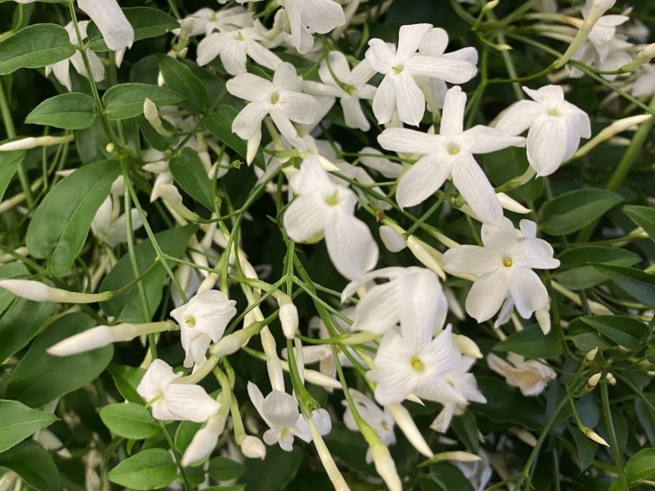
Q1. What depth does the camera see the slender white bud at <106, 337> at? No need to be exact.
A1. The camera is 19cm from the slender white bud at <106, 337>.

Q2. At what distance from the camera does the white jasmine flower at <449, 158> appear? No need to be exact.
A2. 21cm or so.

Q3. The green leaf at <69, 214> or the spot at pixel <407, 343>: which one is nearer the camera?
A3. Should be the spot at pixel <407, 343>.

Q4. Estimate depth: the spot at pixel <199, 331>. No need to be exact.
A4. Roughly 20cm.

Q5. Give an estimate of the distance between the slender white bud at <106, 337> and the white jasmine flower at <449, 158>. No need to be exact.
A5. Around 8cm, point to point.

Q6. Could you estimate how far the spot at pixel <20, 332> is from the camera? No need to be exact.
A6. The spot at pixel <20, 332> sits about 23cm away.

Q7. Q: distance between the spot at pixel <199, 331> and the green leaf at <69, 214>? No need to be exact.
A7. They're about 5cm apart.

